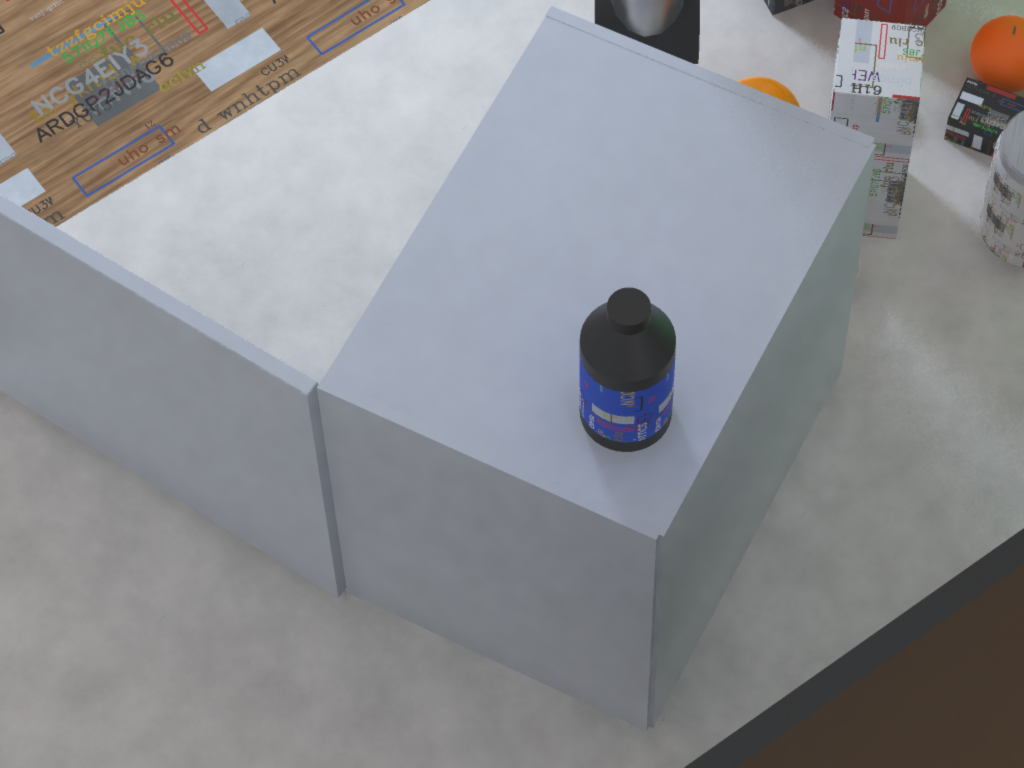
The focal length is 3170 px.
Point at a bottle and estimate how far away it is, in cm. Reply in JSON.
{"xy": [627, 372], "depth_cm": 216.8}
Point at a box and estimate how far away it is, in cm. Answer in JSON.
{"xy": [880, 106], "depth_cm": 257.7}
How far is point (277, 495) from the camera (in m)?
2.489
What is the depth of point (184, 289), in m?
2.740
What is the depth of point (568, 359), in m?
2.300
